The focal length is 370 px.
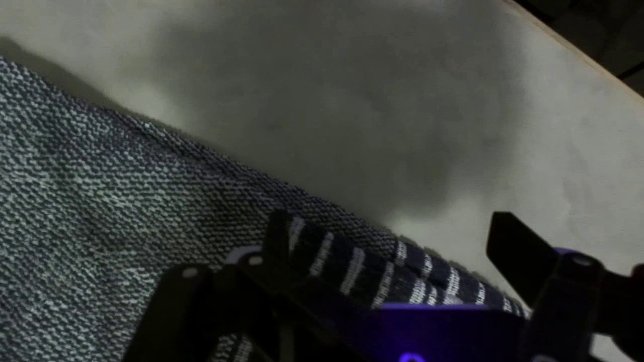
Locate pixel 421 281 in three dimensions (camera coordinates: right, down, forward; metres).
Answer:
(0.056, 0.057, 0.212)

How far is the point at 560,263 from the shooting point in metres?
0.12

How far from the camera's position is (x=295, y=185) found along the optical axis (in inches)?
9.52

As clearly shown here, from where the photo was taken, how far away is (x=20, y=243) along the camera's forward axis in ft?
0.54

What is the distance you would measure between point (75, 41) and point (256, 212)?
156 mm

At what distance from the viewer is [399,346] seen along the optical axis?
73 millimetres

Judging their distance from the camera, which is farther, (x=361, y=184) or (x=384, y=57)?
(x=384, y=57)

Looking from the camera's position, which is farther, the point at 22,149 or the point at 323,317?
the point at 22,149

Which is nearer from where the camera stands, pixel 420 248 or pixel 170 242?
pixel 170 242

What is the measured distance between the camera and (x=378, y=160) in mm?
259

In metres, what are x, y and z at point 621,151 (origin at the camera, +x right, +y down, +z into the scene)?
(0.253, -0.027, 0.315)

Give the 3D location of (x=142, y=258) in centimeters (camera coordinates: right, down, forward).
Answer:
(-8.7, 3.6, 17.7)

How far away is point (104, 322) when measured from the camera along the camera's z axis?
169 millimetres

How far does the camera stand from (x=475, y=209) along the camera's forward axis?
0.27 meters

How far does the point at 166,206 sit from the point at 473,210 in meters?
0.21

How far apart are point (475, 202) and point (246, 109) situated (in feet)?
0.58

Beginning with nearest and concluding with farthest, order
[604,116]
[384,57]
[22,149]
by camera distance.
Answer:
1. [22,149]
2. [384,57]
3. [604,116]

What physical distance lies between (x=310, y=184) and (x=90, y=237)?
12.6cm

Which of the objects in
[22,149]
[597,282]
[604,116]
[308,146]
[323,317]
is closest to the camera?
[323,317]

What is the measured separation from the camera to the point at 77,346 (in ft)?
0.54

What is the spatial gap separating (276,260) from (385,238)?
0.415 ft

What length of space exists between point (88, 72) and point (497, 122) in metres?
0.29

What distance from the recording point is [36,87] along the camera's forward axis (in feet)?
0.58
